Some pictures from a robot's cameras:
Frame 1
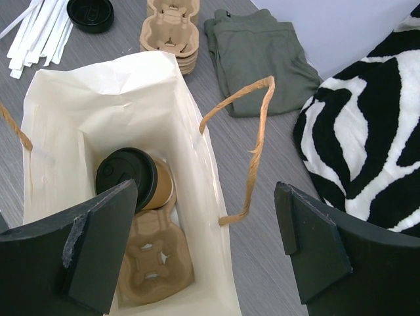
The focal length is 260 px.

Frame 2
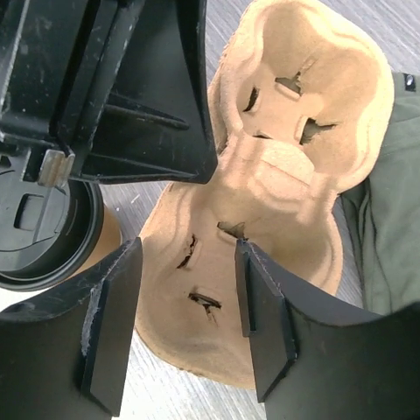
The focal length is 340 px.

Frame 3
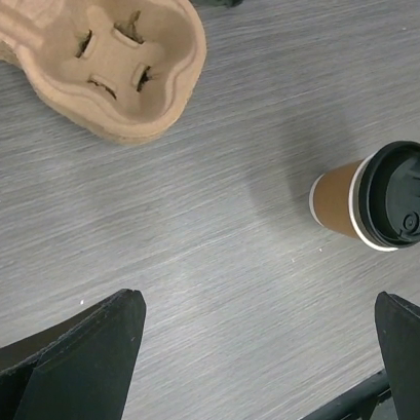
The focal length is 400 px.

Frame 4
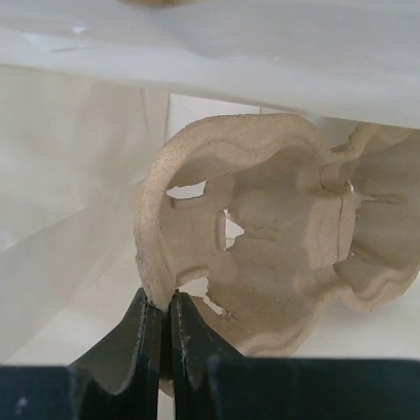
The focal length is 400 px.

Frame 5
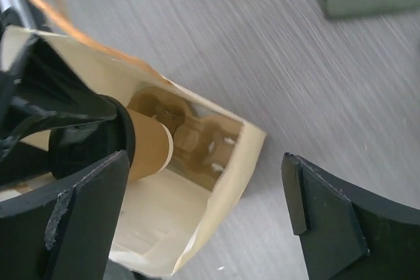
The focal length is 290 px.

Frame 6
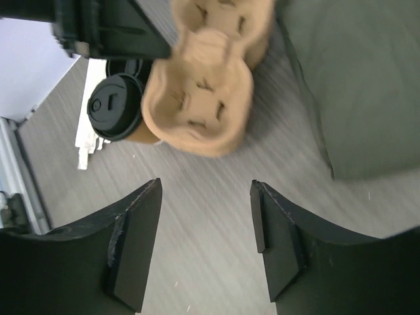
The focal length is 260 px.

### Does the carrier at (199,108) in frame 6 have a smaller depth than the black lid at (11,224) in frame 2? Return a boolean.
False

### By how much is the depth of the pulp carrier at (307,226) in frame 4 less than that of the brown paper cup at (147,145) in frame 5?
0.104 meters.

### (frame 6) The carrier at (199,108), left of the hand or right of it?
Left.

